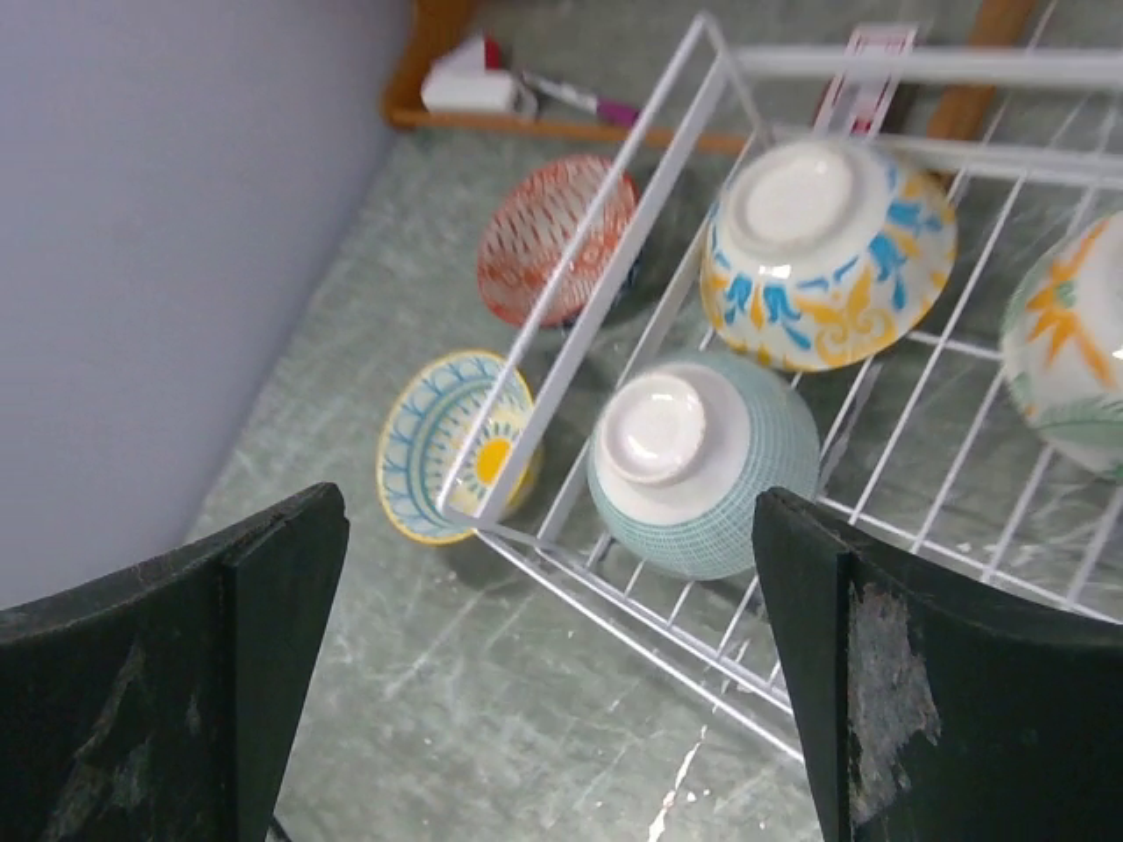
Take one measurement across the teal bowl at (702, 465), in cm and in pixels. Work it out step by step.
Real span ≈ 10.3 cm
Edges: (627, 547), (773, 372)
Span in pixels = √((773 − 627)² + (547 − 372)²) = 228 px
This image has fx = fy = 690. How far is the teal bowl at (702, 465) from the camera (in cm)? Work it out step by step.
Distance = focal length × real span ÷ span in pixels = 690 × 10.3 ÷ 228 = 31.2 cm
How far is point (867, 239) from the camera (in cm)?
28.3
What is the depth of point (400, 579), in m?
0.481
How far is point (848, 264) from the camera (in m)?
0.285
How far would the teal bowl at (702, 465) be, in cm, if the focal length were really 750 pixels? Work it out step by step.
Distance = focal length × real span ÷ span in pixels = 750 × 10.3 ÷ 228 = 33.9 cm
